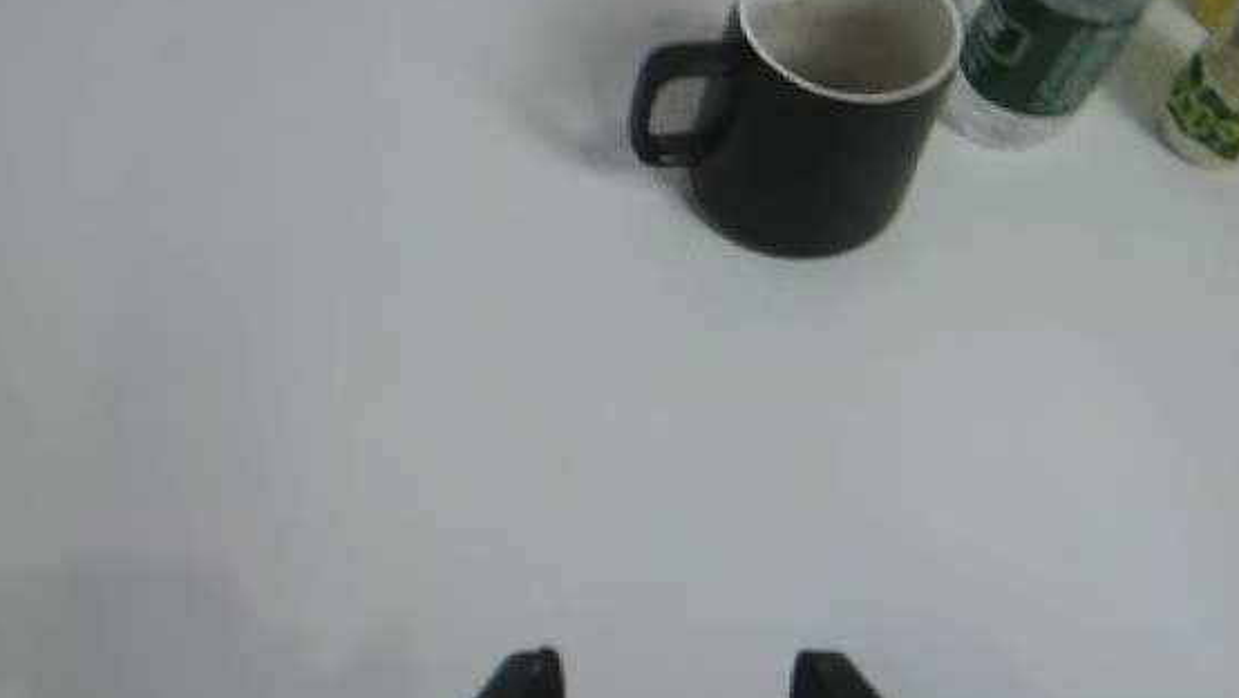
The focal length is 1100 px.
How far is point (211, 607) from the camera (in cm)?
34.6
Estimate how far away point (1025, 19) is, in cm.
42.5
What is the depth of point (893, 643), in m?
0.366
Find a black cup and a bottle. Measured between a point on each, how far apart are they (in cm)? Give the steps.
Black cup: at (866, 32), depth: about 43.0 cm
Bottle: at (1065, 3), depth: about 41.2 cm
Offset in the image plane: about 7.0 cm
Depth offset = 43.0 - 41.2 = 1.8 cm
Distance = sqrt(offset in the image plane^2 + depth offset^2) = sqrt(7.0^2 + 1.8^2) = 7.2 cm
